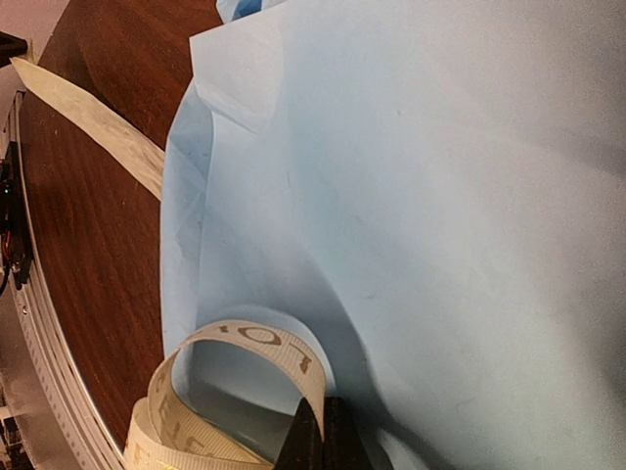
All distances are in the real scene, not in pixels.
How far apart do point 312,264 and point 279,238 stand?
1.5cm

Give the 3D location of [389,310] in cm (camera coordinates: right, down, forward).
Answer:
(2.1, 2.3, 9.3)

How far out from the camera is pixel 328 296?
102mm

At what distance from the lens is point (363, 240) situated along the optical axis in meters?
0.097

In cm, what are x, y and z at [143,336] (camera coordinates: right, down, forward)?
(-9.7, 5.7, 16.1)

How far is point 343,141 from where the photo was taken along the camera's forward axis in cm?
10.1

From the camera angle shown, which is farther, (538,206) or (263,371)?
(263,371)

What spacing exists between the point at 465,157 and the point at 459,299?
3.9 centimetres

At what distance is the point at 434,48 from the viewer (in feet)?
0.290

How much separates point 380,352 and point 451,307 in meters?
0.025

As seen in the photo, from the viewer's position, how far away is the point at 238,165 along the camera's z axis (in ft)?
0.387

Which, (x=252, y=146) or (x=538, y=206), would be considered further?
(x=252, y=146)

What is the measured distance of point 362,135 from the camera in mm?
98

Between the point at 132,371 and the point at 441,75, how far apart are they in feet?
0.704

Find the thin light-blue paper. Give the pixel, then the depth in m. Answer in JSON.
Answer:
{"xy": [440, 196], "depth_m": 0.088}

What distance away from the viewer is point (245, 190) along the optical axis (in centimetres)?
11.6

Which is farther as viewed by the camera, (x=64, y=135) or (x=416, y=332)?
(x=64, y=135)

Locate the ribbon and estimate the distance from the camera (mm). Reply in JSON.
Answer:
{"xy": [245, 343], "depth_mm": 99}

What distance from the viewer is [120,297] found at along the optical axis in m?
0.170
